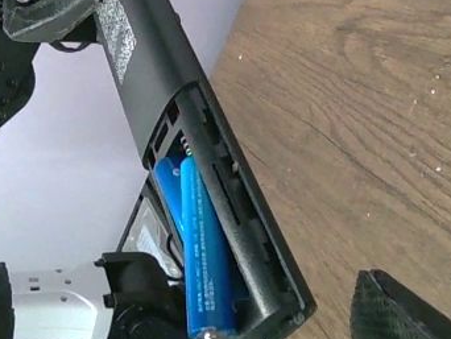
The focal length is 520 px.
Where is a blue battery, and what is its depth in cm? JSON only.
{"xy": [210, 306], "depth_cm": 10.8}
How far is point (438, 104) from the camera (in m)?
0.395
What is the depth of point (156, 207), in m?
0.770
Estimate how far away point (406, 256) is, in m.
0.388
